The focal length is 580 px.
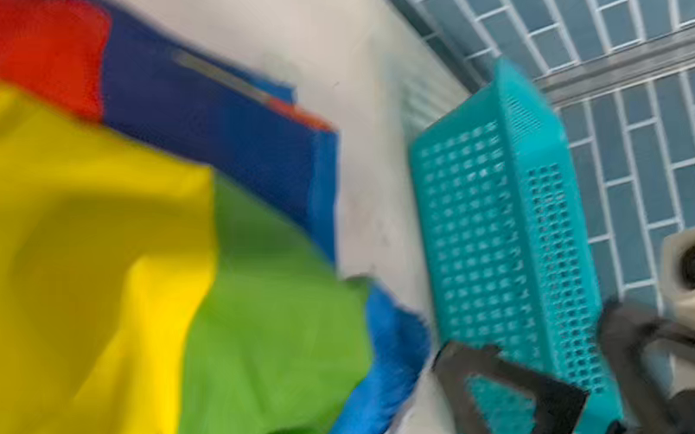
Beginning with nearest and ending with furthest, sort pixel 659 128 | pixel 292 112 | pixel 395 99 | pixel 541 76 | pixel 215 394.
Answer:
pixel 215 394 → pixel 292 112 → pixel 395 99 → pixel 659 128 → pixel 541 76

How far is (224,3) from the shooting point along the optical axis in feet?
1.157

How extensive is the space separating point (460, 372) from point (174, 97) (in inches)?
6.31

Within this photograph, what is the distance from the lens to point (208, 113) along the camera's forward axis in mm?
282

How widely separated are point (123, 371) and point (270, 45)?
9.75 inches

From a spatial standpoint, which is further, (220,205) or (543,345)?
(543,345)

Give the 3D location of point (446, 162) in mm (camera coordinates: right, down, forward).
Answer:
(86, -41, 486)

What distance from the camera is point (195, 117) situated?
10.84 inches

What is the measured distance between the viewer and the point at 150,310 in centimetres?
18.9

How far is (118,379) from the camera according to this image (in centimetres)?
17.8

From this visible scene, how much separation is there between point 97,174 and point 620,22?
2.073 ft

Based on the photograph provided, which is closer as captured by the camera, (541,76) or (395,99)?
(395,99)

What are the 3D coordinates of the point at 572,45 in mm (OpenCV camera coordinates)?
(279, -197, 681)

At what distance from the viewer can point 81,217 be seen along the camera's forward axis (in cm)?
19.0

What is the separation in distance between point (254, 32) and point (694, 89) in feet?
1.816

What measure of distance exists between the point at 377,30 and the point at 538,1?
21.2cm

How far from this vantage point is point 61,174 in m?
0.192

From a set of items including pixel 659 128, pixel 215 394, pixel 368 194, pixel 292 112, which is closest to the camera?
pixel 215 394

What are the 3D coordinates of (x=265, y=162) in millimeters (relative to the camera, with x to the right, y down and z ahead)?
(-38, -25, 310)

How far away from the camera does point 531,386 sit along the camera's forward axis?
226 mm

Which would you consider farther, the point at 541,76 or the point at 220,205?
the point at 541,76

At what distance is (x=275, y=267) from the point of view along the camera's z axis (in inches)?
8.53

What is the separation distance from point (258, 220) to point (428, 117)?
0.384 metres
